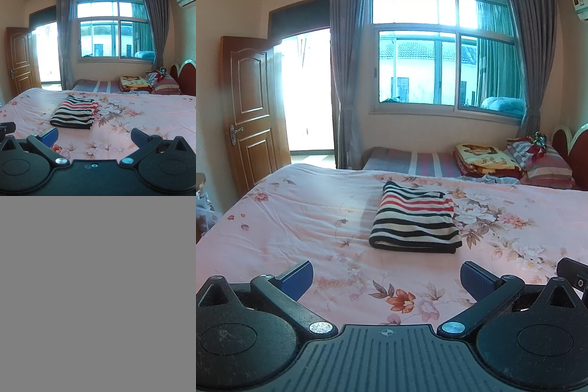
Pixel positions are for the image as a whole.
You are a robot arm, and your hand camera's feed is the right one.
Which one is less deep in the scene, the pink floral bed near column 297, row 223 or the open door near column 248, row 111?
The pink floral bed
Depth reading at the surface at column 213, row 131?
1.50 m
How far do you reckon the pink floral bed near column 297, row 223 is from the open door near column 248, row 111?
1.92 m
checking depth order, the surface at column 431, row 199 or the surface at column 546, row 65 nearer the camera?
The surface at column 431, row 199
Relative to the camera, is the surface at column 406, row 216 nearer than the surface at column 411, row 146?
Yep
